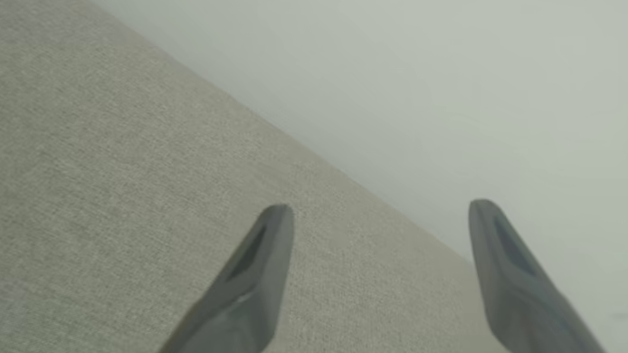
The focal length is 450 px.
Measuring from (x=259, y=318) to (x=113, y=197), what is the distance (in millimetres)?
206

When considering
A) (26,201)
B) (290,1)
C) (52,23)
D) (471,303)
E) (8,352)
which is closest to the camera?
(8,352)

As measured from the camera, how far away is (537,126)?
59.6 cm

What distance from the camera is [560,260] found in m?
0.728

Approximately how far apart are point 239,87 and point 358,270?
1.112 feet

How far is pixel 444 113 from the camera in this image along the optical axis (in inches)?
23.58

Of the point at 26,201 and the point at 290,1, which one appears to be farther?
the point at 290,1

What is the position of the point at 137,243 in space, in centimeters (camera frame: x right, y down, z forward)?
(-9.2, 3.5, 25.6)

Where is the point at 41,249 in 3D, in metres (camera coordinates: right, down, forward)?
(-0.121, 0.033, 0.224)

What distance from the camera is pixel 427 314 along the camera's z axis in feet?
1.223

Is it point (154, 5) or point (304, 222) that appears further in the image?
point (154, 5)

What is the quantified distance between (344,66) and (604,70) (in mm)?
354

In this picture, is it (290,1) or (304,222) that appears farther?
(290,1)

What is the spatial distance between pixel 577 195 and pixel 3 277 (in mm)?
709

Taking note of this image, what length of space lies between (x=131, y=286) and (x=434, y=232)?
552mm

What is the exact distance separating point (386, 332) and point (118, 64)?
281 mm

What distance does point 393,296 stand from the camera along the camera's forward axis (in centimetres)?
36.1

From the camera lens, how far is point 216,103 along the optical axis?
16.54 inches

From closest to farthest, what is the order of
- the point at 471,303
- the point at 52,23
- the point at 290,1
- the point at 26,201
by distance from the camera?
the point at 26,201
the point at 52,23
the point at 471,303
the point at 290,1

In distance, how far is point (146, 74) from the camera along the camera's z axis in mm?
375

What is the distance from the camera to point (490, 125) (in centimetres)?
60.2

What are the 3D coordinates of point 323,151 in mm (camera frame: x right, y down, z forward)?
(15, -36, 643)

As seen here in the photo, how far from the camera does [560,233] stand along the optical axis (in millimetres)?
697
